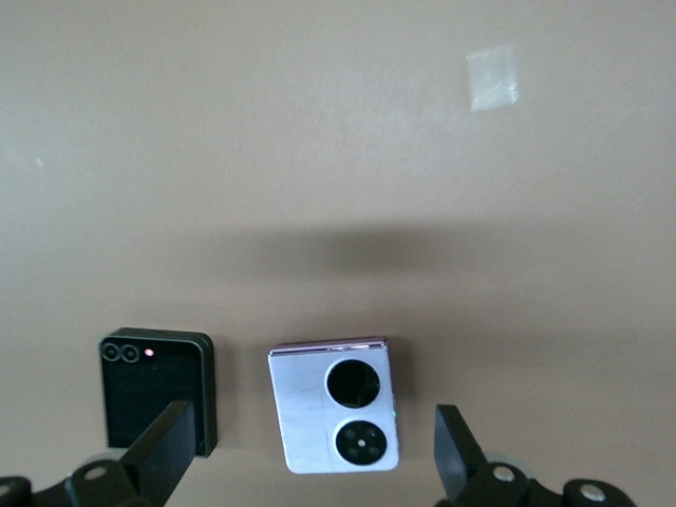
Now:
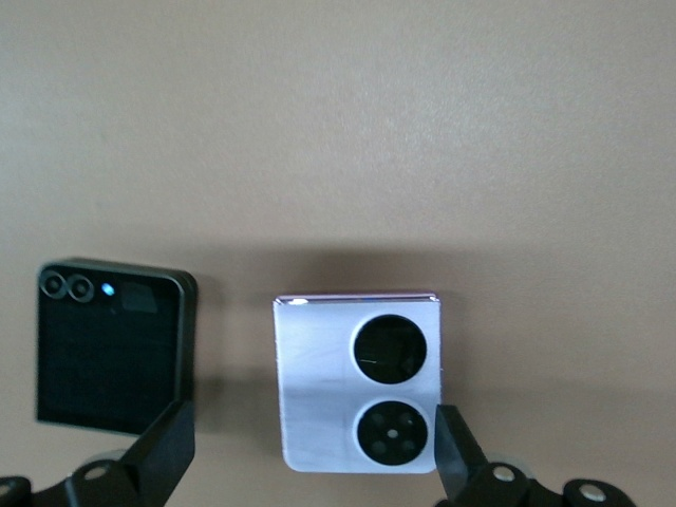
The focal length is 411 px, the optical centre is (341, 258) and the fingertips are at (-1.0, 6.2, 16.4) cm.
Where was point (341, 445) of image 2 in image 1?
[326, 453]
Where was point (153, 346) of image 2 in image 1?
[185, 391]
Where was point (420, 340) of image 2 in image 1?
[375, 376]
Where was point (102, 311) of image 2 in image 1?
[147, 368]
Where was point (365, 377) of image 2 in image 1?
[338, 404]
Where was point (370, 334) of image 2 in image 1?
[338, 373]
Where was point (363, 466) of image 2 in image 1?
[343, 467]
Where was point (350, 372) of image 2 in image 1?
[326, 401]
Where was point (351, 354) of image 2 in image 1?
[326, 388]
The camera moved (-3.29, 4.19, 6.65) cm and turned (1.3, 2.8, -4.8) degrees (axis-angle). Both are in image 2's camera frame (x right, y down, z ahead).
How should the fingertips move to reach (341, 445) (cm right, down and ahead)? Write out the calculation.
Same point in image 1: (326, 453)
Lens distortion: small
Corrected for the turn = (326, 453) rotated by (-1.3, -2.8, 4.8) degrees = (289, 463)
Parallax in x = 289 - 341 = -52 px
Pixels from centre = 289 - 341 = -52 px
Depth = (focal length × move right - pixels from centre × move ahead) / parallax = (411 × (-3.29) - (-52) × 6.65) / (-52) = (-1352.19 - (-345.8)) / (-52) = -1006.39 / (-52) = 19.4 cm
Right of the camera = (x - centre x) × depth / focal length = (341 - 341) × 19.4 / 411 = 0.0 cm
Down from the camera = (y - centre y) × depth / focal length = (445 - 258) × 19.4 / 411 = 8.8 cm
Offset = (right, down, depth) - fingertips = (0.0, 8.8, 19.4) - (-1.0, 6.2, 16.4) = (1.0, 2.6, 3.0) cm
Between the fingers? no
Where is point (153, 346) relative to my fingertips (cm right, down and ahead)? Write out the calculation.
Same point in image 1: (185, 391)
Lens distortion: small
Corrected for the turn = (185, 391) rotated by (-1.3, -2.8, 4.8) degrees = (149, 389)
Parallax in y = 389 - 346 = 43 px
Pixels from centre = 389 - 258 = 131 px
Depth = (focal length × move down - pixels from centre × move ahead) / parallax = (411 × 4.19 - 131 × 6.65) / 43 = (1722.09 - 871.15) / 43 = 850.94 / 43 = 19.8 cm
Right of the camera = (x - centre x) × depth / focal length = (153 - 341) × 19.8 / 411 = -9.1 cm
Down from the camera = (y - centre y) × depth / focal length = (346 - 258) × 19.8 / 411 = 4.2 cm
Offset = (right, down, depth) - fingertips = (-9.1, 4.2, 19.8) - (-1.0, 6.2, 16.4) = (-8.1, -2.0, 3.4) cm
Between the fingers? no
